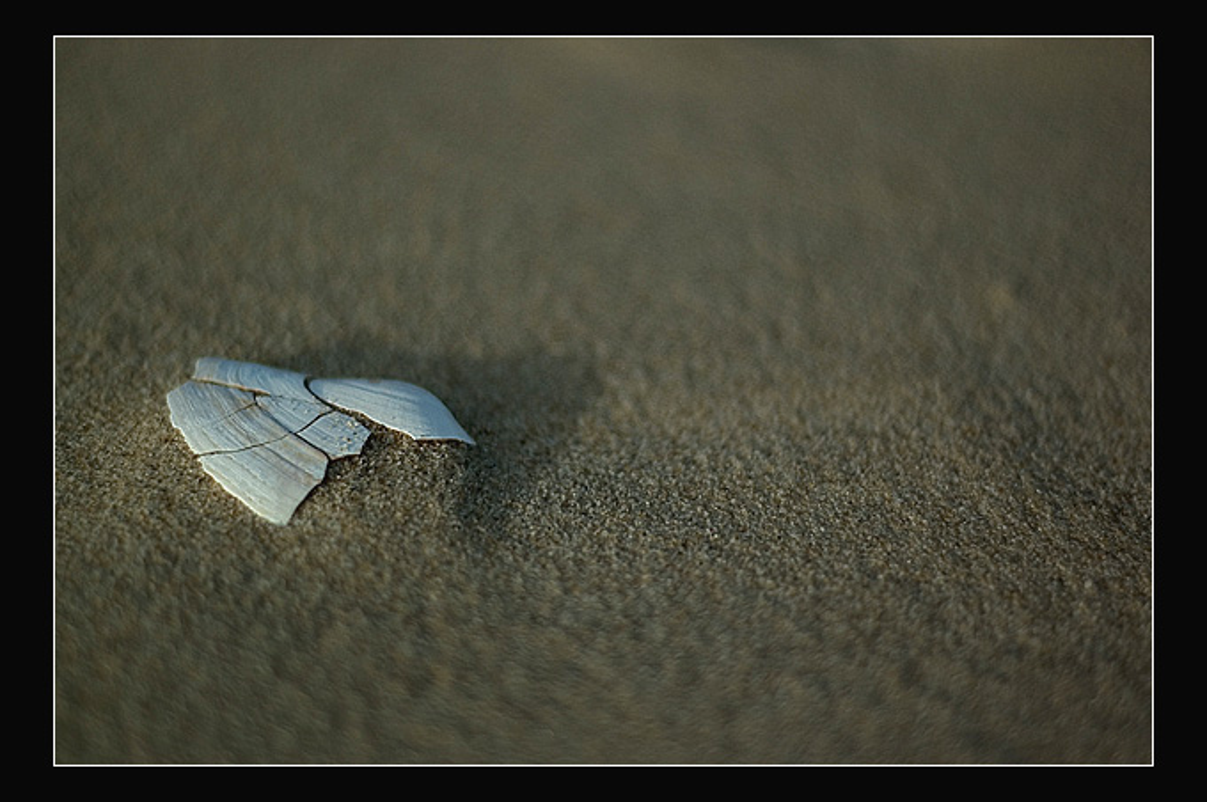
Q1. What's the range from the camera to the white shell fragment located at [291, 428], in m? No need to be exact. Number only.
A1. 0.20

